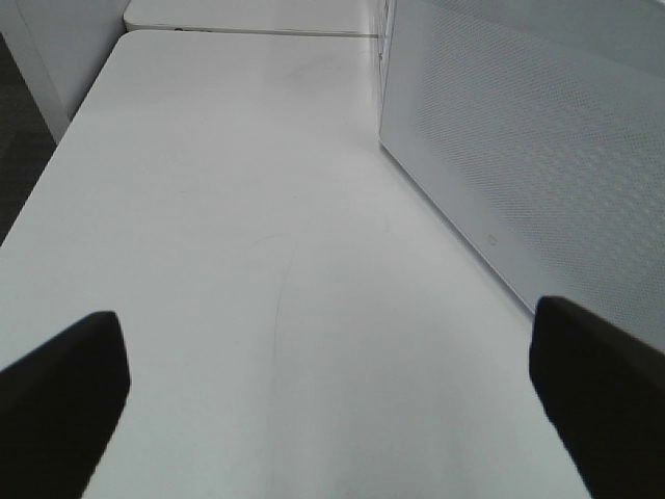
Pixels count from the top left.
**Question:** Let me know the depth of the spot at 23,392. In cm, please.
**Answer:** Depth: 8.5 cm.

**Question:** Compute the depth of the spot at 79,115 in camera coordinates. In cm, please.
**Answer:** The depth is 58.4 cm.

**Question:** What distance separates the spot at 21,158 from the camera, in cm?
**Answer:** Somewhere near 148.0 cm.

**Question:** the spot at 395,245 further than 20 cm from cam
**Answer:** yes

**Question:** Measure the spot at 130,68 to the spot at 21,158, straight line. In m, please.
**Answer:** roughly 1.042 m

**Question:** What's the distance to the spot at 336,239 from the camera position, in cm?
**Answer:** Close to 46.0 cm.

